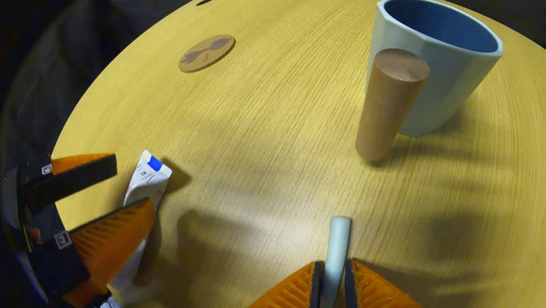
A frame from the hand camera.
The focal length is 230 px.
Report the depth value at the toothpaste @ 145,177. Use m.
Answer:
Around 0.164 meters
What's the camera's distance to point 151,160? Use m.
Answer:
Around 0.176 meters
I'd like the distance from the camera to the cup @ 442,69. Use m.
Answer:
Around 0.077 meters
